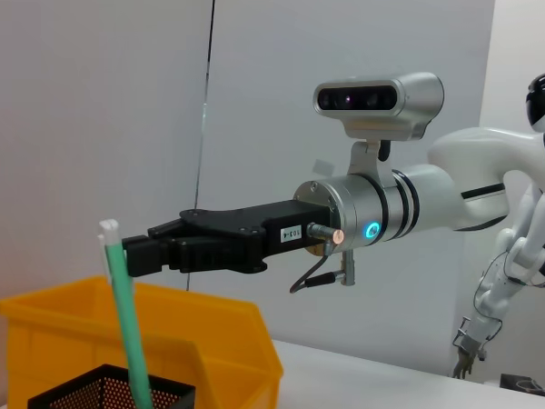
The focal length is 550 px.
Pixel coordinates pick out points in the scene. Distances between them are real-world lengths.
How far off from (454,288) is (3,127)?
0.581 meters

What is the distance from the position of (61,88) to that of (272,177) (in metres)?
0.341

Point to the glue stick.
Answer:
(128, 336)

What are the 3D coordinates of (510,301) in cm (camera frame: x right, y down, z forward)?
(75.8, 30.9, 177.9)

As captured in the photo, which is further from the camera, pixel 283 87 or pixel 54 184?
pixel 283 87

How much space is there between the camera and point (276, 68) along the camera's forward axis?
2.667 ft

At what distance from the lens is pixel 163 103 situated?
74.9 centimetres

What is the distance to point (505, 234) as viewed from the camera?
6.481ft

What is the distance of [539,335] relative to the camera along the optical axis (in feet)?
7.404

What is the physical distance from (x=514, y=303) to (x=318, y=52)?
73.09 inches

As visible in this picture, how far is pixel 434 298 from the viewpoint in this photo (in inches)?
30.01

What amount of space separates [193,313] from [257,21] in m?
0.470

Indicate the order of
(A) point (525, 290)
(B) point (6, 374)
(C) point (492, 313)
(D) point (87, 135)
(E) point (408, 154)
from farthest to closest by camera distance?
(A) point (525, 290) > (C) point (492, 313) > (E) point (408, 154) > (D) point (87, 135) > (B) point (6, 374)

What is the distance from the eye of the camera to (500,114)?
87.38 inches

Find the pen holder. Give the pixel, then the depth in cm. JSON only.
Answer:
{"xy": [92, 401], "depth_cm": 36.5}

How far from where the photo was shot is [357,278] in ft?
2.594

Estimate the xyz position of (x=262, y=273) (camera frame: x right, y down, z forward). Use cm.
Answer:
(-1.4, 10.4, 83.2)

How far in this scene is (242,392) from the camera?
52.3 centimetres
